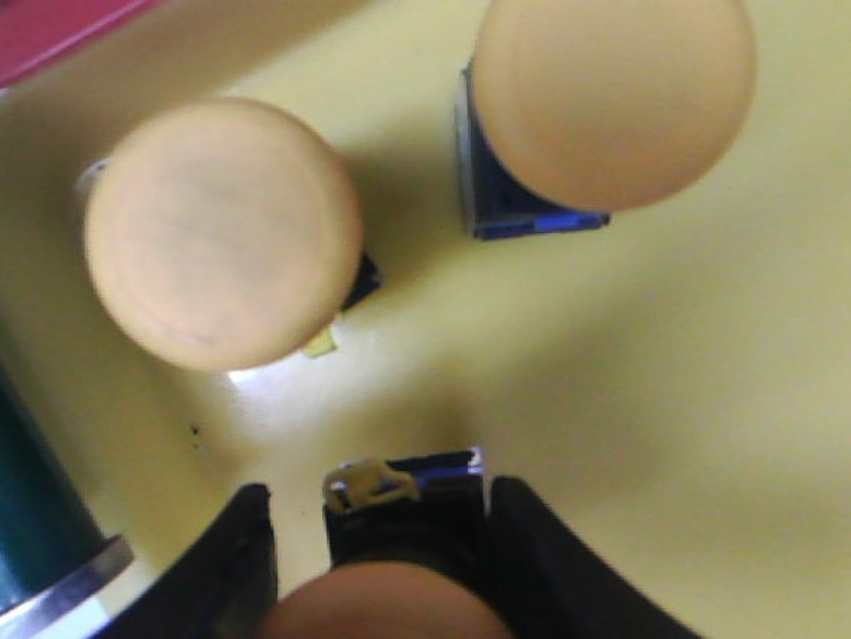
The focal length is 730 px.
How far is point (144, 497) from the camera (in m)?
0.162
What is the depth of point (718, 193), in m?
0.174
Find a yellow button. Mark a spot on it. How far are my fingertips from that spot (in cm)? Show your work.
Where the fingertips would meet: pixel (397, 540), depth ≈ 11.7 cm
Yellow button: pixel (223, 214), depth ≈ 10.4 cm
Ahead = object depth - fingertip depth = 10.4 - 11.7 = -1.3 cm
Right of the fingertips ≈ -2.5 cm
Down from the fingertips ≈ -5.0 cm
Total distance = √(ahead² + right² + down²) = √((-1.3)² + (-2.5)² + (-5.0)²) = 5.7 cm
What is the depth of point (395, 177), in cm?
17.7
